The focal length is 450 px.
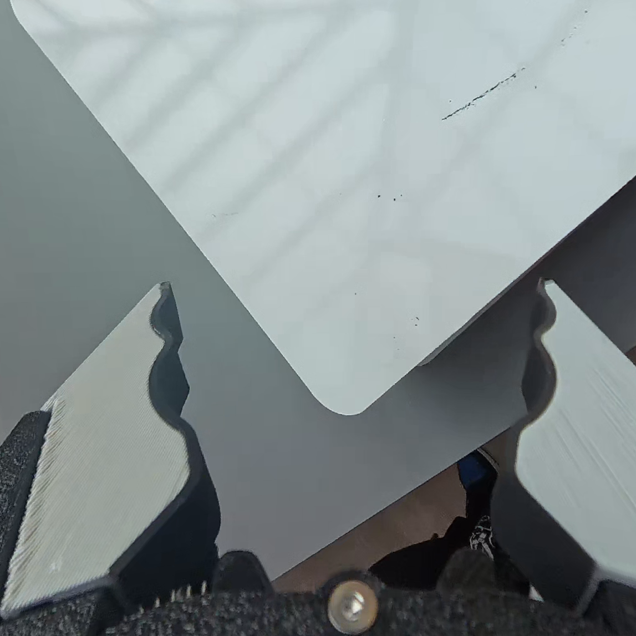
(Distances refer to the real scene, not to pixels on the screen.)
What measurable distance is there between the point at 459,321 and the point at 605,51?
3.65 inches

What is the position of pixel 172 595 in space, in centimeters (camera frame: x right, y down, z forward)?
(-2.2, 4.3, 7.1)

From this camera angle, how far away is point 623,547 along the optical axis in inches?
2.28

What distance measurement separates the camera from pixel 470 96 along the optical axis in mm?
142

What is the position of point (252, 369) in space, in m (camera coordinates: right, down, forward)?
(-0.045, 0.038, 0.328)

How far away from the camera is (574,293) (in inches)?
7.28

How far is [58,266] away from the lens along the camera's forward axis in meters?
0.46

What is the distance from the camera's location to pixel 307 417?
1.007ft

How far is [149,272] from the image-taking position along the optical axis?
370mm

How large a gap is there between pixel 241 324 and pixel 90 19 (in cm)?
18.9

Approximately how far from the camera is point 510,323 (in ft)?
0.67

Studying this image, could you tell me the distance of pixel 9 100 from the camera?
0.42 metres

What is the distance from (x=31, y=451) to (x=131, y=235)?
1.047 feet

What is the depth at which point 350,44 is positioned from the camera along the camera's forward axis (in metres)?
0.16

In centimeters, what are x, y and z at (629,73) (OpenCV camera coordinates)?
(8.6, -6.7, 11.5)
